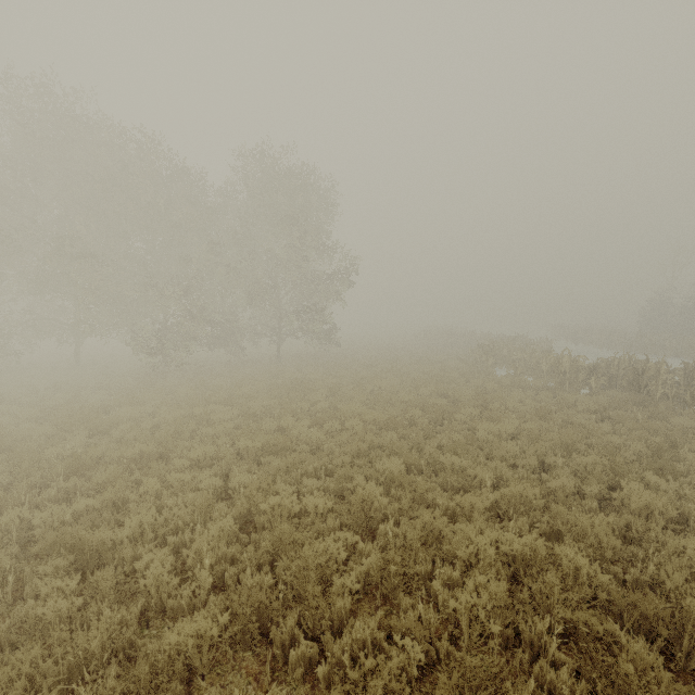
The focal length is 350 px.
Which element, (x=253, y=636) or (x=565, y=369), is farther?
(x=565, y=369)

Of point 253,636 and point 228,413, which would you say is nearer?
point 253,636

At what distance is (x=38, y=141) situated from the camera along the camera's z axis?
17.9 metres

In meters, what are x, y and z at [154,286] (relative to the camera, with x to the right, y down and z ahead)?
(-10.78, -3.43, 19.44)

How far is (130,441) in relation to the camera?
32.4ft

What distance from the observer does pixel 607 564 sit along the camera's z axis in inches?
197

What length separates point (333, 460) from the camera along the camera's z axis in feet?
26.9

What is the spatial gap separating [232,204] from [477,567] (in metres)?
21.9

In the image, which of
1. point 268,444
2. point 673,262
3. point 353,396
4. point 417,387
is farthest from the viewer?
point 673,262

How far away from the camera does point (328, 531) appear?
5.81 meters

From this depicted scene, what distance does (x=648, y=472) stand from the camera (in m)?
7.05

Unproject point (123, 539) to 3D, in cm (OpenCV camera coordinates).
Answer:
(-344, 294, 534)

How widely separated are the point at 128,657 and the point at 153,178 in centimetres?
2237

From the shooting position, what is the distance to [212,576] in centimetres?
505

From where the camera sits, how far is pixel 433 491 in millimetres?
7277

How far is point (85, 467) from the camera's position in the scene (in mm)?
8000

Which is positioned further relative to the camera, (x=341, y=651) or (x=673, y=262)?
(x=673, y=262)

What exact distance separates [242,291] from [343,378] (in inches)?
382

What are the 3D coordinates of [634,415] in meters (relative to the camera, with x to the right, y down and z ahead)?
(9.40, 2.22, 11.37)

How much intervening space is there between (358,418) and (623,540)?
6761 millimetres

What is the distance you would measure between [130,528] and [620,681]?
631cm

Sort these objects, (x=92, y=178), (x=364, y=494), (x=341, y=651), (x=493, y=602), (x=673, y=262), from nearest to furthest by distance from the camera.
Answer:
(x=341, y=651) < (x=493, y=602) < (x=364, y=494) < (x=92, y=178) < (x=673, y=262)
